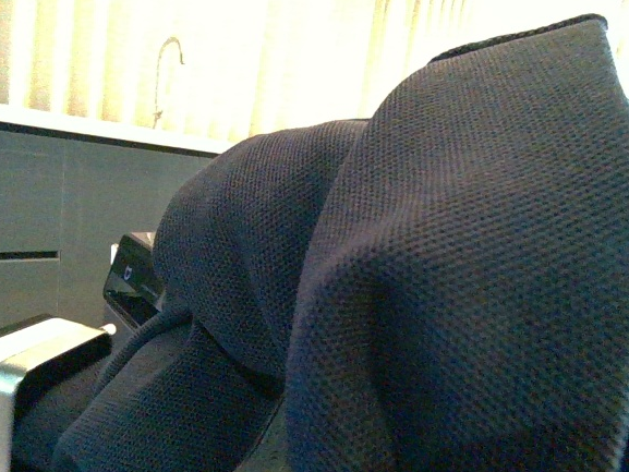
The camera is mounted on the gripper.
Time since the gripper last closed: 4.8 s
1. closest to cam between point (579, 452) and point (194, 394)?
point (579, 452)
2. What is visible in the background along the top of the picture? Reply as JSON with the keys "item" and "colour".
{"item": "corrugated or pleated surface", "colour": "cream"}
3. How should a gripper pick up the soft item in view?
Pinch a fold and lift gently.
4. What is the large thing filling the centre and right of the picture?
It is a bunched-up piece of dark navy textured fabric.
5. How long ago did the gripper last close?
4.8 s
